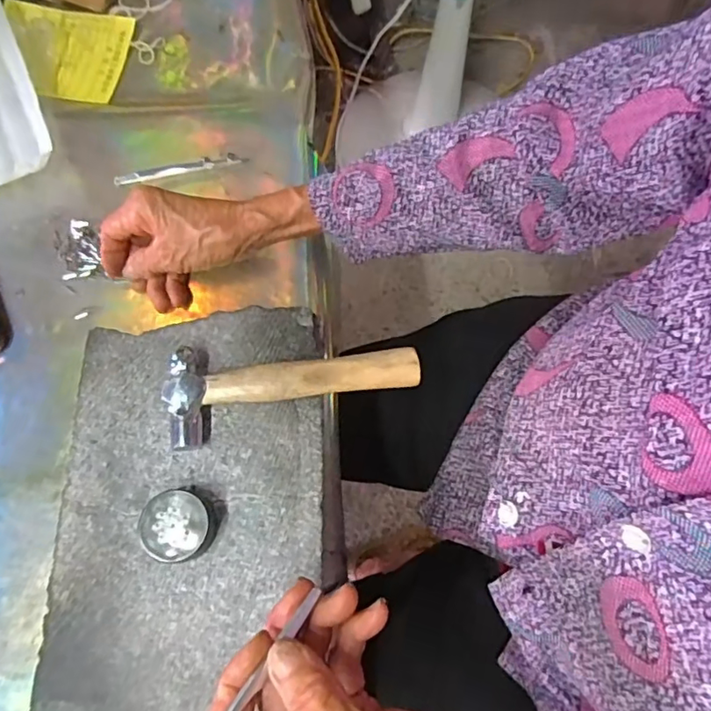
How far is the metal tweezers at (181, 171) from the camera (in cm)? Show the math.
Edge pixels: (113, 182), (242, 157)
Physical span across the view ≈ 11.0 cm
Span in the image = √((242 - 113)² + (182 - 157)²) = 131 px
Focal length ≈ 550 px
Distance = focal length × physical span / span in the image = 550 × 11.0 / 131 = 46.2 cm
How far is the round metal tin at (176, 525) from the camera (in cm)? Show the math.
Edge pixels: (137, 525), (215, 525)
Physical span across the view ≈ 4.4 cm
Span in the image = 215 - 137 = 78 px
Distance = focal length × physical span / span in the image = 550 × 4.4 / 78 = 31.0 cm
